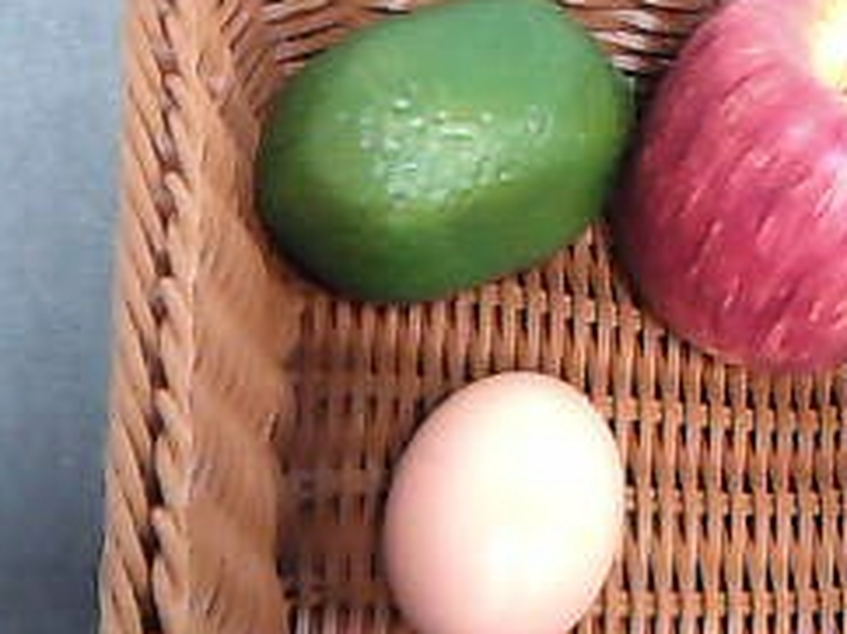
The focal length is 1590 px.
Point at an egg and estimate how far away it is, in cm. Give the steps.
Pixel: (505, 506)
Endpoints: (386, 518), (621, 518)
Span in pixels = 621 - 386 = 235 px
Real span ≈ 4.3 cm
Distance from the camera = focal length * real span / span in pixels = 1590 * 4.3 / 235 = 29.1 cm
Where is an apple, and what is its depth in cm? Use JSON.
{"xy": [824, 141], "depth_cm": 29.3}
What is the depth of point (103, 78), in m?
0.361
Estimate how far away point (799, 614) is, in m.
0.332
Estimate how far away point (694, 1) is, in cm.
35.5
